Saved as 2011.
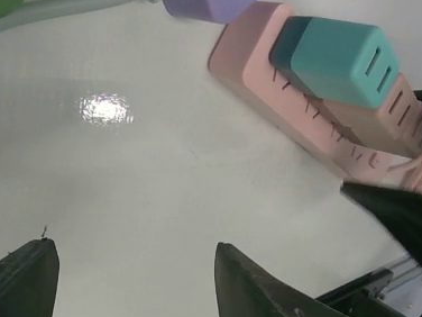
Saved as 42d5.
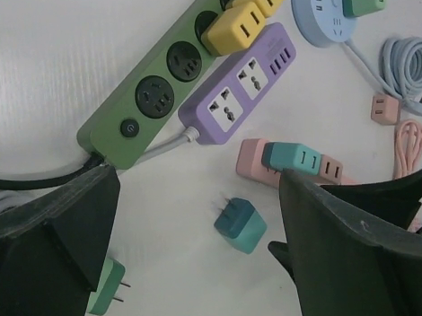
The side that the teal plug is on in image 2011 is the right.
